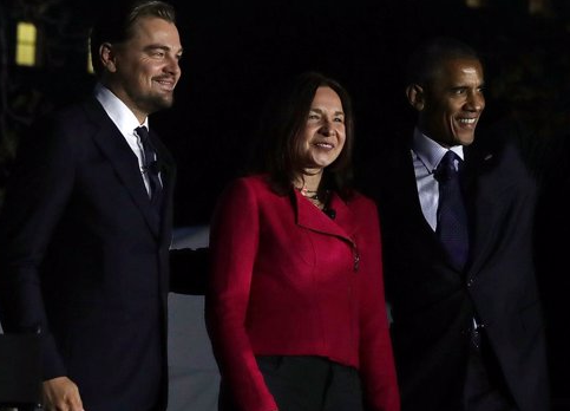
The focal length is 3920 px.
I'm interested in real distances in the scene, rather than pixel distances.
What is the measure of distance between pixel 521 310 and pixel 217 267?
143 centimetres

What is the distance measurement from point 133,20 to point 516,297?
5.31 feet

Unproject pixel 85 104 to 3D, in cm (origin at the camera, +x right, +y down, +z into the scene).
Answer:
(-62, -31, 1219)

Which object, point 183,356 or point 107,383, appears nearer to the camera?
point 107,383

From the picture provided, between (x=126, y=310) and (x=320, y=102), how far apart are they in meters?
0.94

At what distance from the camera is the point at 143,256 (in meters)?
12.0

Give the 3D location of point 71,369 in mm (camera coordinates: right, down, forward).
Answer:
(-653, 500, 11979)

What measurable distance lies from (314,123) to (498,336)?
106 cm

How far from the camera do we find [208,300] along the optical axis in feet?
39.1

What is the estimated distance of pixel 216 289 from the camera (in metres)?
11.8

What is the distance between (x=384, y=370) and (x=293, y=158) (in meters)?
0.72

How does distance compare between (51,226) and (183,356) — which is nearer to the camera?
(51,226)

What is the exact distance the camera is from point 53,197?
465 inches

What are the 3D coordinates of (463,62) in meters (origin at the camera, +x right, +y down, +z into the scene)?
(0.61, -0.49, 13.44)

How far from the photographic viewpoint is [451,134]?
43.6 feet

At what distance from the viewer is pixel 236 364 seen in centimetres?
1153

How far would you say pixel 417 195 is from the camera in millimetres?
13271

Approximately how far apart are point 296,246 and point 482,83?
69.9 inches

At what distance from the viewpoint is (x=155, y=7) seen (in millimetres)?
12470

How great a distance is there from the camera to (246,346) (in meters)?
11.6
